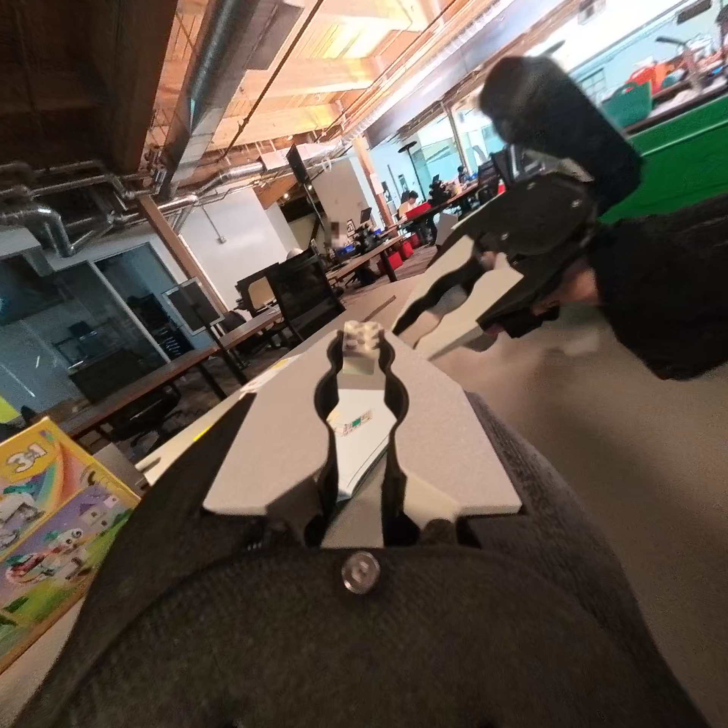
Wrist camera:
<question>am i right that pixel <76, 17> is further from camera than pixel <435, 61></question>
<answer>no</answer>
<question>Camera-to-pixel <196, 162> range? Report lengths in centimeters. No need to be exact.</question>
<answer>407 cm</answer>
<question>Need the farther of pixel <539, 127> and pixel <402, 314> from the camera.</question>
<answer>pixel <402, 314></answer>
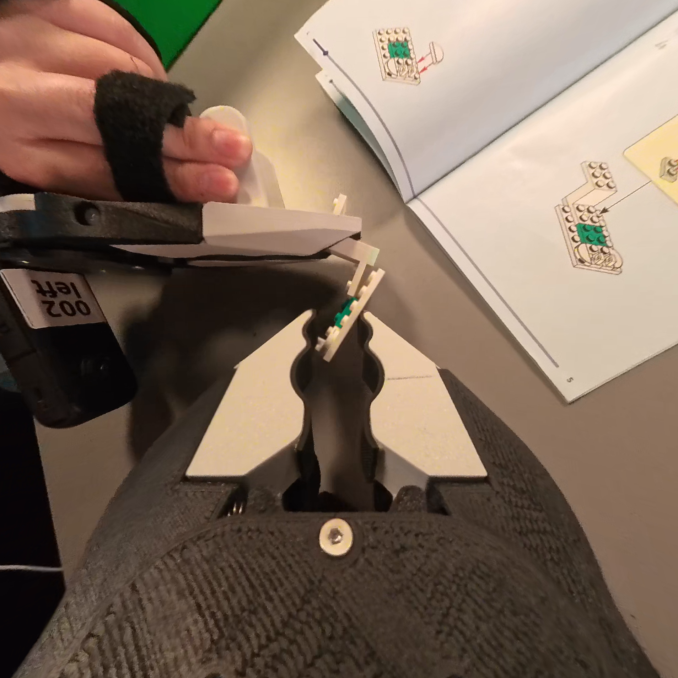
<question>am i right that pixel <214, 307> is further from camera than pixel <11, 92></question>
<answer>yes</answer>
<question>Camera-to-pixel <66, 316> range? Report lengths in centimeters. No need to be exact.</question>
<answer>15 cm</answer>
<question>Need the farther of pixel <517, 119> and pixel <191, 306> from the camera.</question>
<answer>pixel <191, 306></answer>
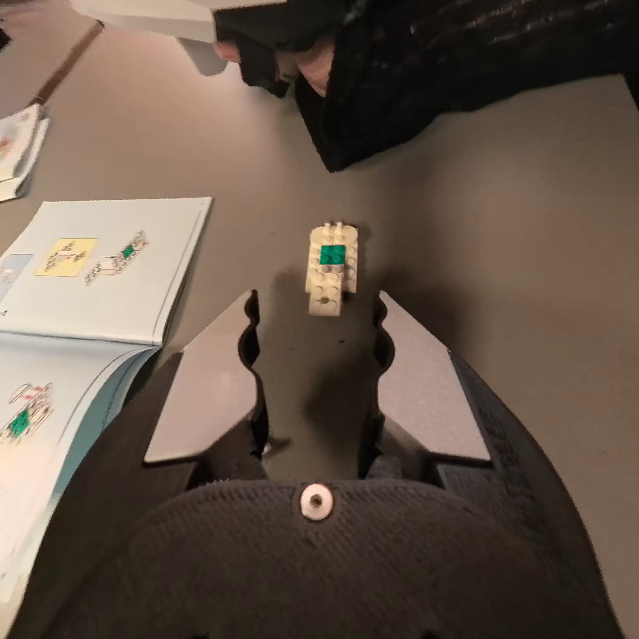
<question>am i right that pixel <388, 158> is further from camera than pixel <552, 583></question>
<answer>yes</answer>
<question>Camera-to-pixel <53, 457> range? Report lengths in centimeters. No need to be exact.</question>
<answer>12 cm</answer>
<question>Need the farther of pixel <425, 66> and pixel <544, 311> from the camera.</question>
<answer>pixel <425, 66></answer>
